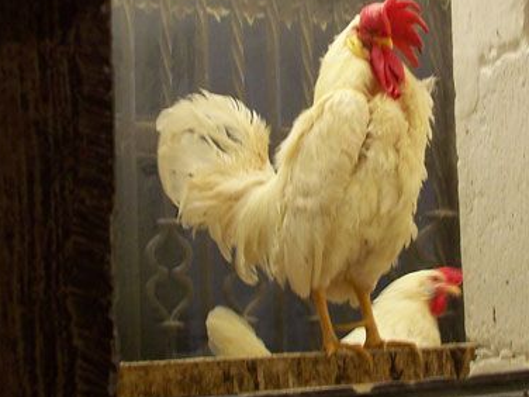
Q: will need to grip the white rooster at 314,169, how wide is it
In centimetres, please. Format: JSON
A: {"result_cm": 35}
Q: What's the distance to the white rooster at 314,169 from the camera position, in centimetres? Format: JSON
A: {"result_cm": 214}
